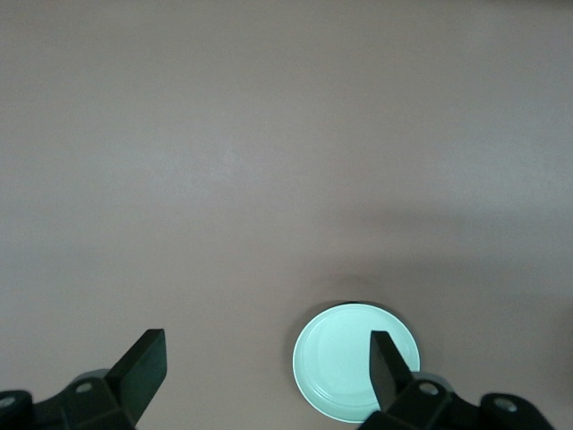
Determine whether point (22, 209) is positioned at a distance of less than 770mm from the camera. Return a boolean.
true
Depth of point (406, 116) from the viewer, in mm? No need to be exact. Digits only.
516
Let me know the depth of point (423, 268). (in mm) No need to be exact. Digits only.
533
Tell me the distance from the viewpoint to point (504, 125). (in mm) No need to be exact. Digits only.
512
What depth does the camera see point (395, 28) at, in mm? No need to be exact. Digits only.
509
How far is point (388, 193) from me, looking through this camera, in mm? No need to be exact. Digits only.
524
